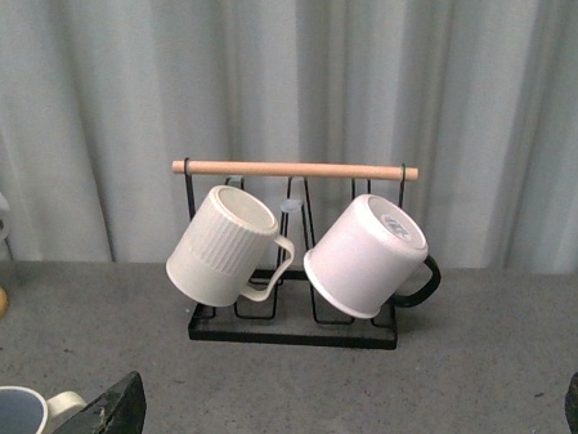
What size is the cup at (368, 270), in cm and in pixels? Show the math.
Physical span ≈ 11.2 cm
Opposite edges: (333, 306), (415, 224)
Span in the image = √((415 − 333)² + (306 − 224)²) = 116 px
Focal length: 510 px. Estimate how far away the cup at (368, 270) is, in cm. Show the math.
Distance = focal length × physical span / span in the image = 510 × 11.2 / 116 = 49.2 cm
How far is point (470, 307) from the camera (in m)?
0.617
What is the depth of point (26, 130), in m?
0.596
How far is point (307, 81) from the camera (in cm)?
58.2
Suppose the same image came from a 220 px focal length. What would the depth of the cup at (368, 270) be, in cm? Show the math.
Distance = focal length × physical span / span in the image = 220 × 11.2 / 116 = 21.2 cm
